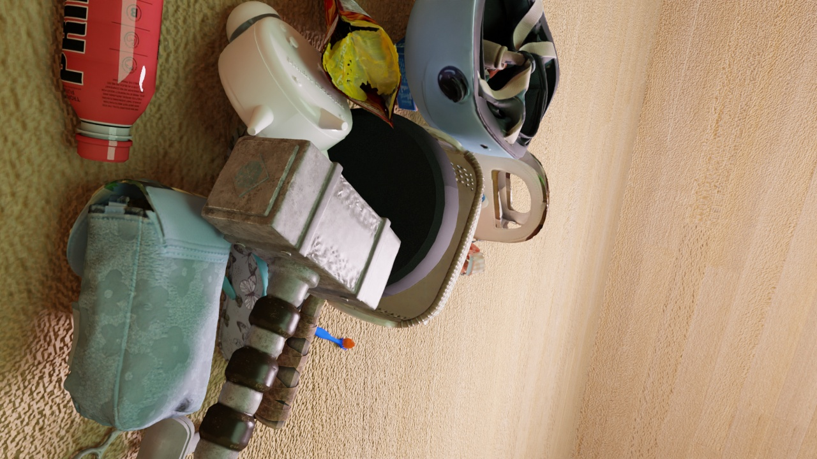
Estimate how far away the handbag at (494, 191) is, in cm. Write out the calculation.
Edges: (440, 131), (482, 240)
Physical size parallel to the image plane ≈ 18.4 cm
Size in the image = √((482 - 440)² + (240 - 131)²) = 117 px
Focal length ≈ 590 px
Depth = focal length · physical size / size in the image = 590 · 18.4 / 117 = 92.8 cm
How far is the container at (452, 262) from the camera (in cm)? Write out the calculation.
Edges: (469, 151), (374, 324)
Physical size parallel to the image plane ≈ 25.4 cm
Size in the image = √((469 - 374)² + (324 - 151)²) = 197 px
Depth = focal length · physical size / size in the image = 590 · 25.4 / 197 = 76.1 cm
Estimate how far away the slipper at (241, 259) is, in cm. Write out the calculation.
Edges: (244, 125), (230, 357)
Physical size parallel to the image plane ≈ 22.7 cm
Size in the image = √((244 - 230)² + (357 - 125)²) = 232 px
Depth = focal length · physical size / size in the image = 590 · 22.7 / 232 = 57.7 cm
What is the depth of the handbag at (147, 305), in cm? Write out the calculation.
Edges: (160, 185), (120, 431)
Physical size parallel to the image plane ≈ 20.0 cm
Size in the image = √((160 - 120)² + (431 - 185)²) = 249 px
Depth = focal length · physical size / size in the image = 590 · 20.0 / 249 = 47.4 cm
